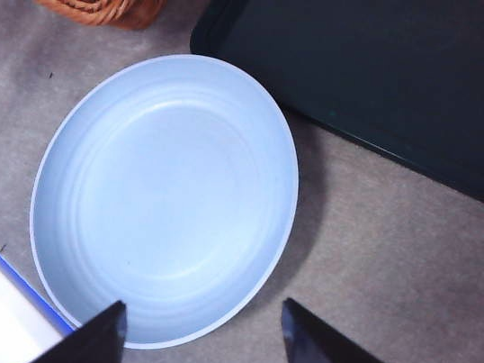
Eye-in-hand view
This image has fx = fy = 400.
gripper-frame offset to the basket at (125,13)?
0.058 m left; 0.102 m up; 0.231 m forward
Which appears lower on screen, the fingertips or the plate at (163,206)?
the fingertips
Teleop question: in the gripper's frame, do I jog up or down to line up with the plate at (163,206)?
down
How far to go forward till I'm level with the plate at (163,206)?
roughly 0.170 m
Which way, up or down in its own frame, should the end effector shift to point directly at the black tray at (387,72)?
up
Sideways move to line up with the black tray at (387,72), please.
0.111 m right
